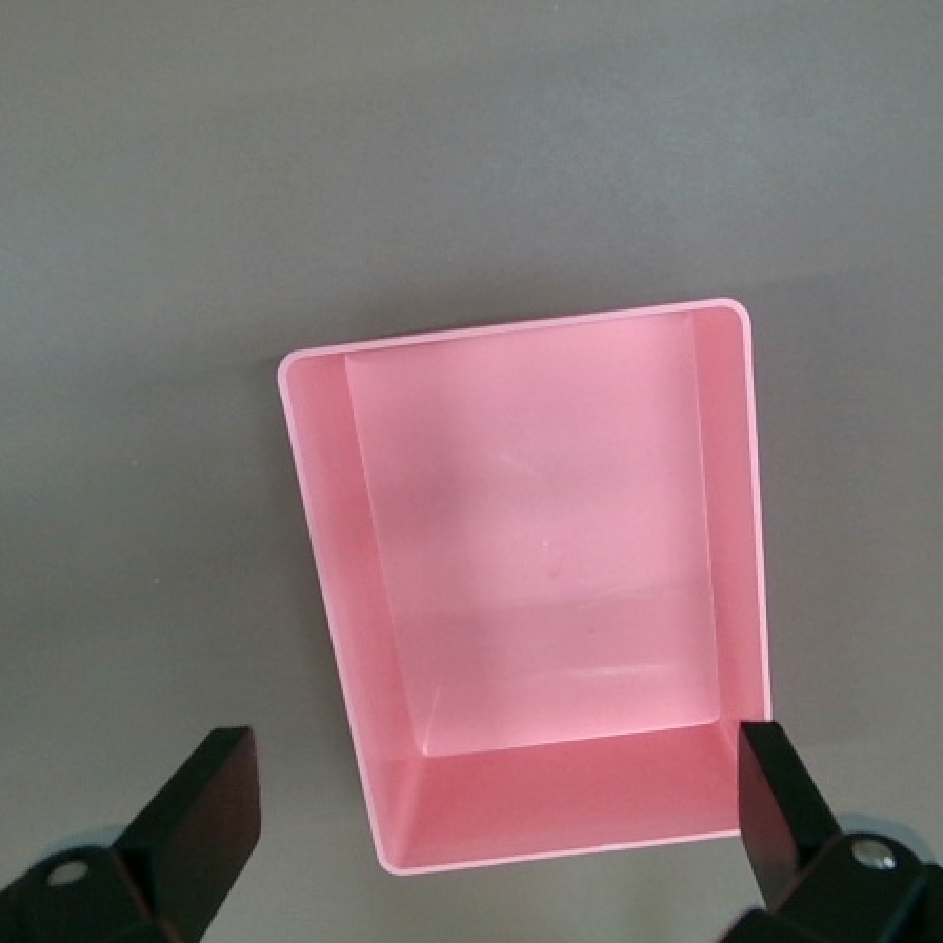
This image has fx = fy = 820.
The z-distance from the camera to the pink bin located at (x=548, y=567) is 55 centimeters.
The width across the pink bin located at (x=548, y=567) works out to 24 centimeters.
